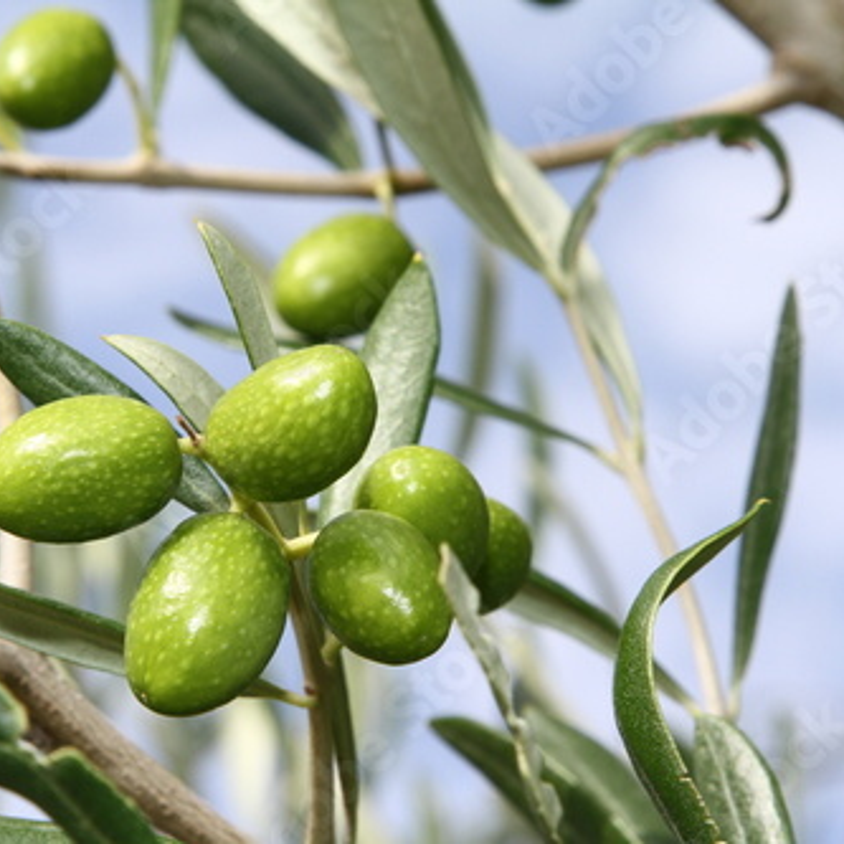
The narrow olive leaf at column 769, row 482 — depth?
Answer: ~32.5 cm
The cluster of green olives at column 247, row 548 — depth?
Answer: ~23.4 cm
Which is more close to camera, pixel column 77, row 528 or the olive fruit stem at column 140, row 115?
Answer: pixel column 77, row 528
How far does the camera sit from the green unripe olive at column 206, row 614?
Answer: ~22.9 cm
What's the depth of pixel column 414, row 328 in this frame?
Answer: ~27.2 cm
Depth to pixel column 422, row 351, please.
Answer: ~27.0 cm
how about pixel column 95, row 424, is it farther than 10 cm from the camera
Answer yes or no.
Answer: yes
Say how far the narrow olive leaf at column 769, row 482 is from the green unripe olive at column 206, row 614.
Answer: ~12.0 cm
